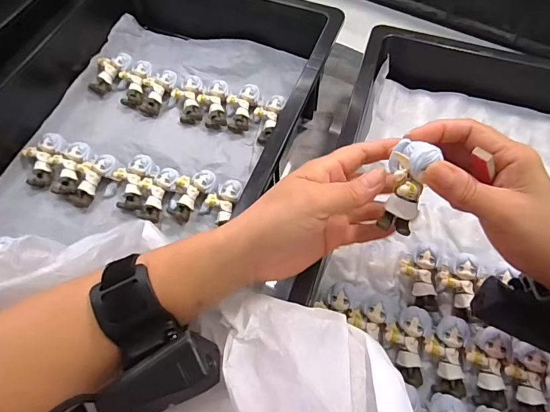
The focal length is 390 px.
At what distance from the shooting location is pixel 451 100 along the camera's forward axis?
448 mm

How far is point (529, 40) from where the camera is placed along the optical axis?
1.698ft

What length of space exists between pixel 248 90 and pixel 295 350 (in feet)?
1.124

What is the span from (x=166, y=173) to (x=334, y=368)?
0.291 m

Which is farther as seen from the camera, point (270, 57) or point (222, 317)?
point (270, 57)

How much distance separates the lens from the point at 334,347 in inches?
8.45

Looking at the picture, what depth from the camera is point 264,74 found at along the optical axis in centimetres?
50.9

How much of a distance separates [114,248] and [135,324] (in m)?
0.097

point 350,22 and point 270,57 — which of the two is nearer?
point 270,57

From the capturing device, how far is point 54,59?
0.501 metres

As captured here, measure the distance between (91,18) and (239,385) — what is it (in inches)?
19.77

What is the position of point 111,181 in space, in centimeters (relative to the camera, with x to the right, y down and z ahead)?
(-17.9, -2.7, 44.9)

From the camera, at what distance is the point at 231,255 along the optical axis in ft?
0.786

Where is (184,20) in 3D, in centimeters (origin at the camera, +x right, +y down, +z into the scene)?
(-12.7, -26.4, 56.8)

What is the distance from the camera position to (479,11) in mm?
522

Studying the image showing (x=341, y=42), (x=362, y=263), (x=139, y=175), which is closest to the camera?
(x=362, y=263)

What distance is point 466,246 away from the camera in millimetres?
379

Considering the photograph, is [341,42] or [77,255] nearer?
[77,255]

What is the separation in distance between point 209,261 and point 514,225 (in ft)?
0.616

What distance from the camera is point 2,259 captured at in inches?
10.74

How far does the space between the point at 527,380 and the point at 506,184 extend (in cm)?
17.9

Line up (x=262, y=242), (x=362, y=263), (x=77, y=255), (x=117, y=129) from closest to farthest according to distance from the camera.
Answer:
1. (x=262, y=242)
2. (x=77, y=255)
3. (x=362, y=263)
4. (x=117, y=129)

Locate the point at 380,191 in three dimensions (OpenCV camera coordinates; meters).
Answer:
(0.071, -0.010, 0.256)
